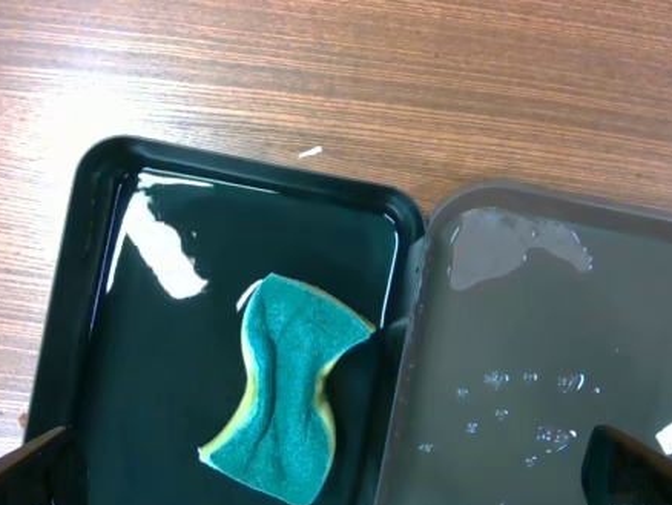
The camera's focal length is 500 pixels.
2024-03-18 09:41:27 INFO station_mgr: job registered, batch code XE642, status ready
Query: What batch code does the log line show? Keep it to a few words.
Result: XE642
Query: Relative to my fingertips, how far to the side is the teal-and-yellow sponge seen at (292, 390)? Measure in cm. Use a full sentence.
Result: The side-to-side move that centers the gripper on the teal-and-yellow sponge seen at (292, 390) is 2.4 cm to the left.
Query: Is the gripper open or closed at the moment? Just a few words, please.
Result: It looks open.
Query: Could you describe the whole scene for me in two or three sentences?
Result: Two trays, one black and one grey, sit next to each other on a striped wood-grain surface. A teal sponge with yellow edges rests in the black tray, while the grey tray has a wet patch and some small bubbles or droplets. Dark gripper fingers poke in at the bottom corners.
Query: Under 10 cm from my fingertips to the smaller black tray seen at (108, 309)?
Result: nope
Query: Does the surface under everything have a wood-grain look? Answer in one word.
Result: Yes
